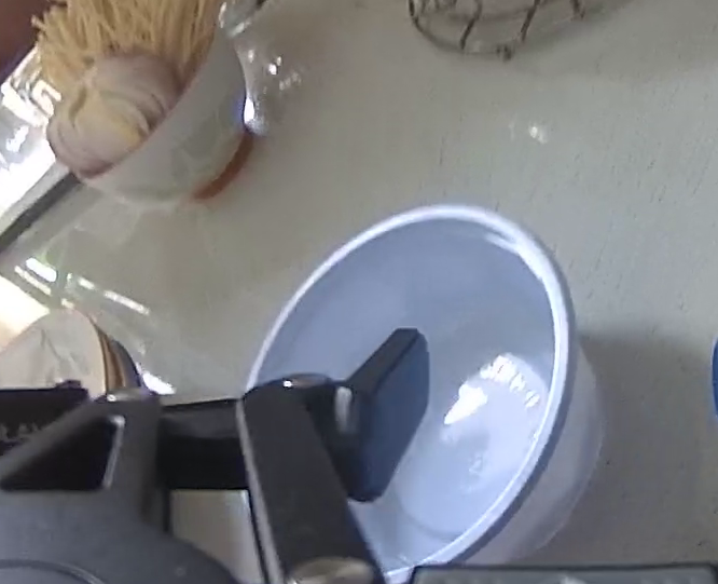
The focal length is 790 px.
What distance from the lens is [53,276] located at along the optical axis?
560mm

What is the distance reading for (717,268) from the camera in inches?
8.82

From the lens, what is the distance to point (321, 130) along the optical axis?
41.0 cm

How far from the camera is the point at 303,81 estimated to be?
1.486ft

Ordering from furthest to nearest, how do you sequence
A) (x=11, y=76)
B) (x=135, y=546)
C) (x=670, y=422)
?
(x=11, y=76)
(x=670, y=422)
(x=135, y=546)

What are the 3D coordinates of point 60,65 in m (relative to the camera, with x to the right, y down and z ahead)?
(-0.184, -0.124, 0.442)

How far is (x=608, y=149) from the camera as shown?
0.904ft

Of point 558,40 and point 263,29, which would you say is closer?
point 558,40

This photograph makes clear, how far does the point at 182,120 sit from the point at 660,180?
0.240 metres

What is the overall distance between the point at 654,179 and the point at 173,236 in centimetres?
29.4

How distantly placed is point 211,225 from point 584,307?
0.245 m

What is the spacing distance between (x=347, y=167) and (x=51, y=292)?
0.282 metres

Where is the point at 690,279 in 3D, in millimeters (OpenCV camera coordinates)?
(100, -2, 229)

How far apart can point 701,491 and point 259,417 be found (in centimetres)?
14.9

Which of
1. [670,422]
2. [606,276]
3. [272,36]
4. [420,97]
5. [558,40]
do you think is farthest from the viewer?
[272,36]

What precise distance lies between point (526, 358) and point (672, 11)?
16.9cm

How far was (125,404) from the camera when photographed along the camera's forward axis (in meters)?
0.096

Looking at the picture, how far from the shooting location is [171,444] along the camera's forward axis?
0.093 metres

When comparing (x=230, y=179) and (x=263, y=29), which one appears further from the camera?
(x=263, y=29)

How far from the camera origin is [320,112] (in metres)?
0.421

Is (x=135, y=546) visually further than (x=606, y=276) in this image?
No

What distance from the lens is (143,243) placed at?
482 mm

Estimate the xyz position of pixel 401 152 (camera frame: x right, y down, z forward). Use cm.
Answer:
(1.9, -6.2, 35.5)
